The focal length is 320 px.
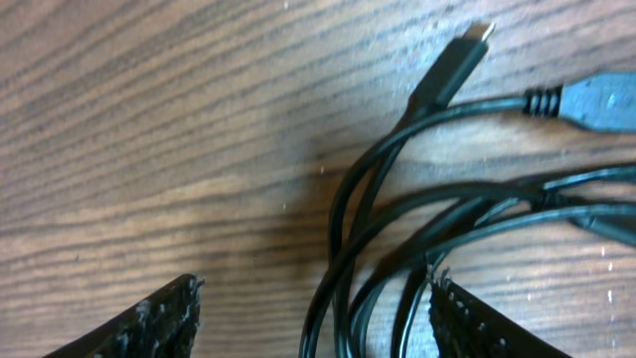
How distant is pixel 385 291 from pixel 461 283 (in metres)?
0.03

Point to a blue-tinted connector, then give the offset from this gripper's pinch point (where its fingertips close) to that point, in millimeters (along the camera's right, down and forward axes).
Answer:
[596,99], offset (86, -58, 3)

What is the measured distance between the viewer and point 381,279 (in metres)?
0.12

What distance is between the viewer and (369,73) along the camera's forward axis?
0.361 feet

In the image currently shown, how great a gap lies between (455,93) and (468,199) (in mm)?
35

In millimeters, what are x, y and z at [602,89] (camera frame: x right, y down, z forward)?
(87, -28, 97)

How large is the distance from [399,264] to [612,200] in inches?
2.79

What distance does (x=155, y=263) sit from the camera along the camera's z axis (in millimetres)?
130

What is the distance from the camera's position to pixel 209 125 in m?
0.12

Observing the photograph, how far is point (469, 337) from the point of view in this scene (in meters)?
0.07

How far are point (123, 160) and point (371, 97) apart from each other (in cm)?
9.9

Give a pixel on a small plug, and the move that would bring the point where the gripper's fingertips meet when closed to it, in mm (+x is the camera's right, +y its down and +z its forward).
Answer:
[458, 60], offset (46, -72, 9)

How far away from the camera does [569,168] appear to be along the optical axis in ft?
0.34

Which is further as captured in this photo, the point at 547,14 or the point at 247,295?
the point at 247,295

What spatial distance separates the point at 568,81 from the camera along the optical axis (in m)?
0.10

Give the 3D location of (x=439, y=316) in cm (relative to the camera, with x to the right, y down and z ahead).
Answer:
(3.4, 3.9, 9.0)

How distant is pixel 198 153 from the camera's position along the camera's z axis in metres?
0.12

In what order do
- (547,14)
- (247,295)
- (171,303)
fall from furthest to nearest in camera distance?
1. (247,295)
2. (547,14)
3. (171,303)

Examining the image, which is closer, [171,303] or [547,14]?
[171,303]
